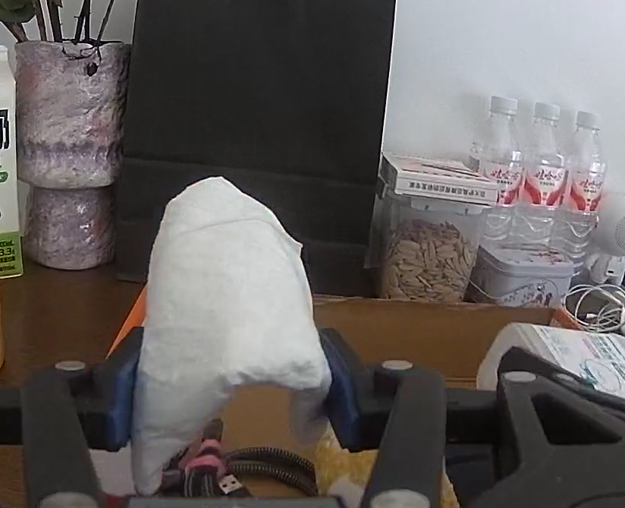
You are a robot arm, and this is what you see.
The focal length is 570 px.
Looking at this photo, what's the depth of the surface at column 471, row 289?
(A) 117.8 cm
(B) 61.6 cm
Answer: B
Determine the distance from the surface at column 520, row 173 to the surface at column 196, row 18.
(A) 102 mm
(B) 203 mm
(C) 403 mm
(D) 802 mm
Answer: C
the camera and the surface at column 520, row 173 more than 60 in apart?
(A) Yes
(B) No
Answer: B
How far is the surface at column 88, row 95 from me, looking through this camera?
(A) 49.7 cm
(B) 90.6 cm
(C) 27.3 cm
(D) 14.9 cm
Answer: A
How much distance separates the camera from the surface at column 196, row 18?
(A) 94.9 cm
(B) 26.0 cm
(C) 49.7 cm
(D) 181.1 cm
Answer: C
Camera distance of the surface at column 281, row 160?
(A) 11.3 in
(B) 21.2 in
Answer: B
